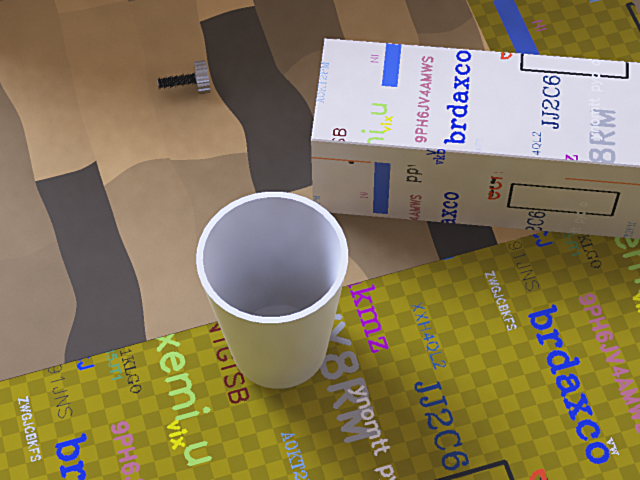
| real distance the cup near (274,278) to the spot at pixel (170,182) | 0.102 metres. |
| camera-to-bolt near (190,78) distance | 0.855 metres. |
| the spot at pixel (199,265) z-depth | 0.696 metres. |
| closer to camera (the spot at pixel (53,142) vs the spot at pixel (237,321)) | The spot at pixel (237,321). |
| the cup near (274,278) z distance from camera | 0.768 metres. |
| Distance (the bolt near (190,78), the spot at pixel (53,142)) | 0.087 metres. |
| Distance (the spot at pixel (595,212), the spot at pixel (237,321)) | 0.218 metres. |
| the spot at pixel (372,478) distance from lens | 0.741 metres. |
